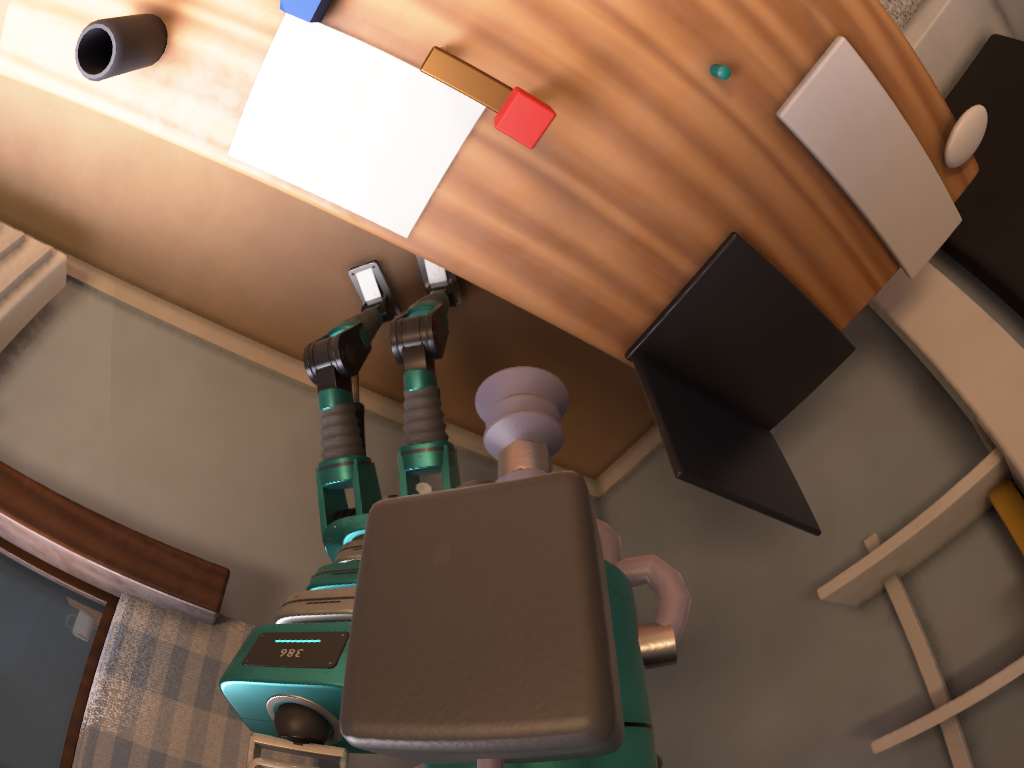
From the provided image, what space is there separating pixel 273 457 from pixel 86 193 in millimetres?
1038

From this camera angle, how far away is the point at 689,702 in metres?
1.201

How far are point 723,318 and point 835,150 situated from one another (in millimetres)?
276

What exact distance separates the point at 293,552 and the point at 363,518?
1.408ft

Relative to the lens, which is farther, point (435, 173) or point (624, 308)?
point (624, 308)

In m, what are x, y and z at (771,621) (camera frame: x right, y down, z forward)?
(0.676, 0.619, 1.115)

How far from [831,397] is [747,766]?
101.7 centimetres

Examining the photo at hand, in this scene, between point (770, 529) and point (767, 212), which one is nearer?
point (767, 212)

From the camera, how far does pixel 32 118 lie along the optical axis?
909 mm

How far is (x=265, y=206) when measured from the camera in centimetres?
123.5

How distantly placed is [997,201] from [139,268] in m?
2.368

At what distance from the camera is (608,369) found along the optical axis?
1674 millimetres

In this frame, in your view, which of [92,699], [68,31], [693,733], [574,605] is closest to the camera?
[574,605]

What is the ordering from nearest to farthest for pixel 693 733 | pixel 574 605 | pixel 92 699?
pixel 574 605 → pixel 92 699 → pixel 693 733

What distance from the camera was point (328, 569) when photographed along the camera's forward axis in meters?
0.728

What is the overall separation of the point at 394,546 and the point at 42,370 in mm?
1548

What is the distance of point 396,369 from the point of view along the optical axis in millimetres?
1625

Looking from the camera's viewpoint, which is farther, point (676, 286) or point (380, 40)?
point (676, 286)

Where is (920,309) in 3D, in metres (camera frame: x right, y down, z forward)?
(0.852, -0.155, 0.820)

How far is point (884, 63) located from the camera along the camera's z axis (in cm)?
42.5

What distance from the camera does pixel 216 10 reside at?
1.224 ft

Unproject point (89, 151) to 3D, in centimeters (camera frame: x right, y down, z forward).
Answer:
(-124.4, -68.5, 102.9)

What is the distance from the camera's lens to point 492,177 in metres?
0.533
